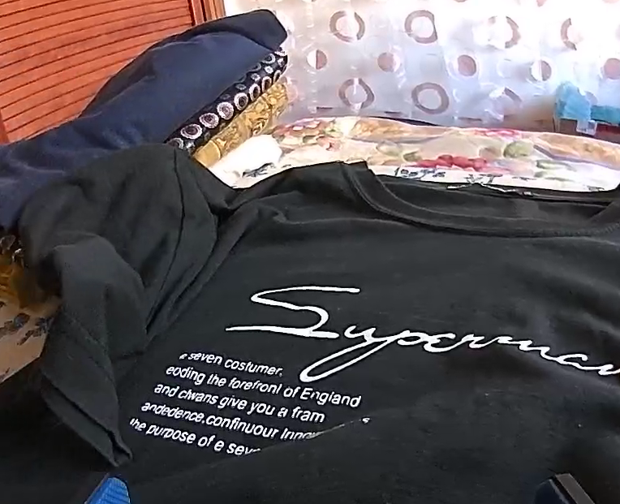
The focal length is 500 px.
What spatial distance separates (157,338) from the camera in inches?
8.80

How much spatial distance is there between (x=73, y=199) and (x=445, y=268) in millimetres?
232

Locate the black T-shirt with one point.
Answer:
[497,435]

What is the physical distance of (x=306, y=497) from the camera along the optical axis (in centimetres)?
13.0

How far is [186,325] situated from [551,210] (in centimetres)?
20.1

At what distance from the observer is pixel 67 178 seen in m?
0.31

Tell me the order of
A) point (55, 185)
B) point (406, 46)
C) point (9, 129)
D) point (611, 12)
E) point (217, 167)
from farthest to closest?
point (406, 46) > point (611, 12) > point (9, 129) > point (217, 167) > point (55, 185)

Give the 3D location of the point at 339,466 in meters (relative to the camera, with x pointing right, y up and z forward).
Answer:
(0.008, -0.062, 0.137)

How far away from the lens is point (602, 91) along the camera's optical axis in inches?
63.79

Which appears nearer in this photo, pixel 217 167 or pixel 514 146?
pixel 217 167

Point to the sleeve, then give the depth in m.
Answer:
(108,305), 0.233 m

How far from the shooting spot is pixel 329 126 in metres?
1.42

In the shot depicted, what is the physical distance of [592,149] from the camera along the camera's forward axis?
1111 mm

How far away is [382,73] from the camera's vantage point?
1.99 meters

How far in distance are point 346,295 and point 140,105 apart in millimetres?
232

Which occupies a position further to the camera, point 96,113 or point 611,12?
point 611,12

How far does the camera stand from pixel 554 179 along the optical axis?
98.5 centimetres

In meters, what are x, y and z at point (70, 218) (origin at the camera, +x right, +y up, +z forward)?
(-0.148, 0.026, 0.292)

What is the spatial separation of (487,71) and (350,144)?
89.5 centimetres
